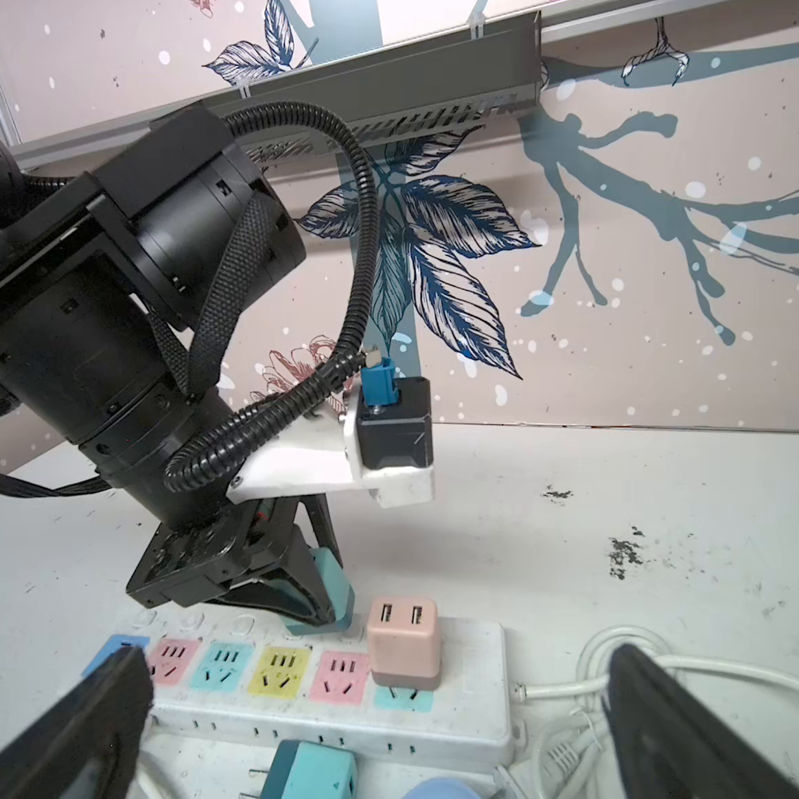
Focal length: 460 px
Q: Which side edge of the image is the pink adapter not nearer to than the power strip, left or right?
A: left
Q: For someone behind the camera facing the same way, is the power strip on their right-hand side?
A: no
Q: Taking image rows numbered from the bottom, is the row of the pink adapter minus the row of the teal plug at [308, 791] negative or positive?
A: positive
